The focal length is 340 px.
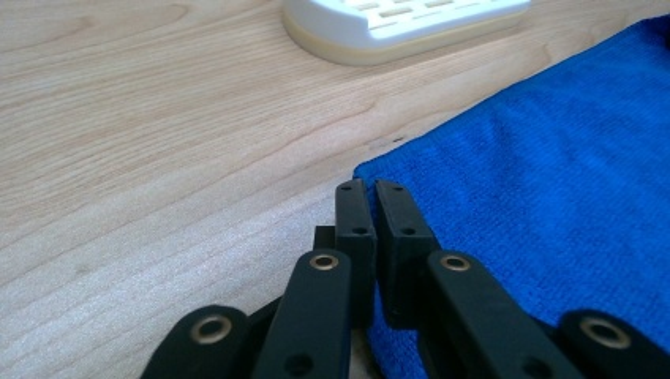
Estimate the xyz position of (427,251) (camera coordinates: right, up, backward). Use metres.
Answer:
(0.020, -0.013, -0.074)

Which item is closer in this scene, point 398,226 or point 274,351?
point 274,351

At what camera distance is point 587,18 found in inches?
9.56

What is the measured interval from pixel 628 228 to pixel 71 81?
0.748ft

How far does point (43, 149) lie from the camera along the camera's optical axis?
114 millimetres

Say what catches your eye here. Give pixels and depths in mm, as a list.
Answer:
- cloth (553, 182): 144 mm

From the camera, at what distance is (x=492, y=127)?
0.153 m

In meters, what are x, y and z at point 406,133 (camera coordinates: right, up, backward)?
(0.031, 0.024, -0.148)

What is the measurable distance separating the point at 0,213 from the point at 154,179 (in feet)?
0.136

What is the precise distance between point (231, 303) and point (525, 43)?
0.718ft

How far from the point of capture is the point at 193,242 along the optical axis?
10.6cm

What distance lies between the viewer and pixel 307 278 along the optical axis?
0.065 metres

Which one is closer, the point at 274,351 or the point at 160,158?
the point at 274,351

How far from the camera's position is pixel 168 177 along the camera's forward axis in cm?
11.6

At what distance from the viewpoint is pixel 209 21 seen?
165mm

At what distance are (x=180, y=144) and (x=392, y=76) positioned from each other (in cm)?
10.2

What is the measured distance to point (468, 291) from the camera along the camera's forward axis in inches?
2.41
